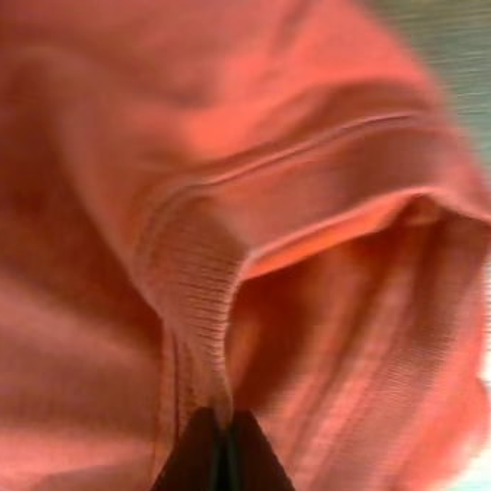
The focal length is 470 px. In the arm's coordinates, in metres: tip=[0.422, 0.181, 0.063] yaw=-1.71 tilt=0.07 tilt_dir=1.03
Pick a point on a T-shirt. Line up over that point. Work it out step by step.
T-shirt: at (130, 209)
Where the gripper would land: (231, 318)
Error right in the image ≈ -0.029 m
Error up in the image ≈ 0.031 m
Image right, in the arm's axes = (cos(yaw), sin(yaw)) = (cos(-1.71), sin(-1.71)) = (-0.139, -0.990)
Image up, in the arm's axes = (-sin(yaw), cos(yaw)) = (0.990, -0.139)
Move = error right · image right + error up · image up = -0.029 · (-0.139, -0.990) + 0.031 · (0.990, -0.139) = (0.035, 0.024) m
Target = tip + move = (0.422, 0.181) + (0.035, 0.024) = (0.457, 0.205) m
Length of the move = √(0.035² + 0.024²) = 0.042 m
Lined up before the move (within 0.02 m)? 0.042 ≥ 0.02, so no
